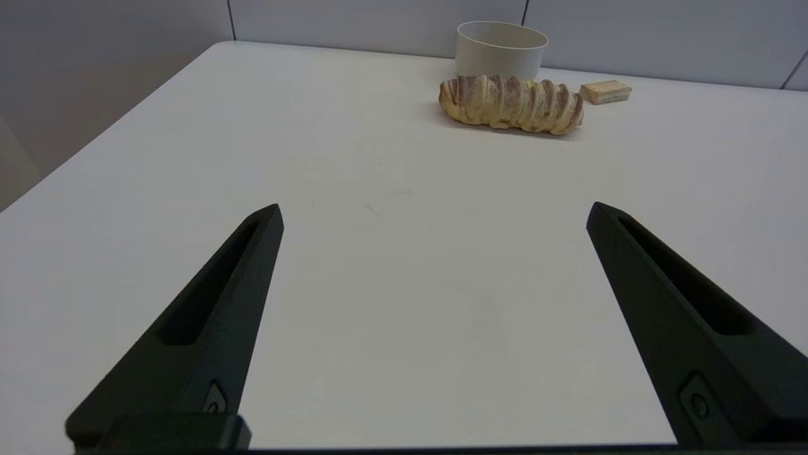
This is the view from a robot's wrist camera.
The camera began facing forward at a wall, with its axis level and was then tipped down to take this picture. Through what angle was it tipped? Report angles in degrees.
41°
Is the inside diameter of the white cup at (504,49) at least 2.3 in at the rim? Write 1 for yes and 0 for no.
1
